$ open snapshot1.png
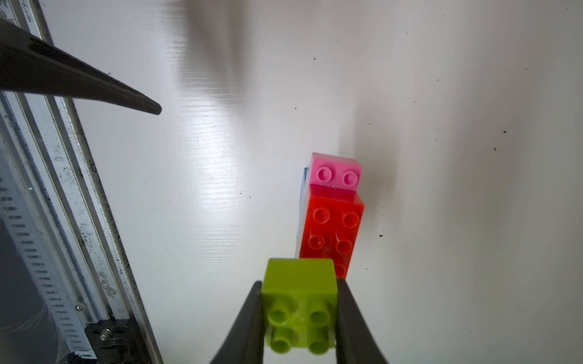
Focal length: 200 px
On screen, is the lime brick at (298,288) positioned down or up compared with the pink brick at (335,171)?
down
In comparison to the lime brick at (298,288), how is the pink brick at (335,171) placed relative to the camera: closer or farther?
farther
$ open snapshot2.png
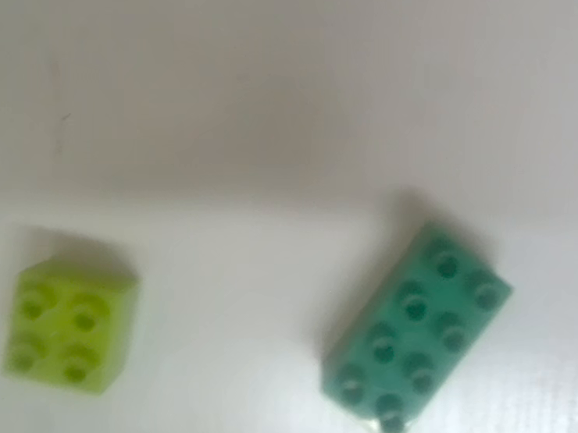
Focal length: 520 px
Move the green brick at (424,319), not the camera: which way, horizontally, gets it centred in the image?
left
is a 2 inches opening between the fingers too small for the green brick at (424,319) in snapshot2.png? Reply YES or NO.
NO
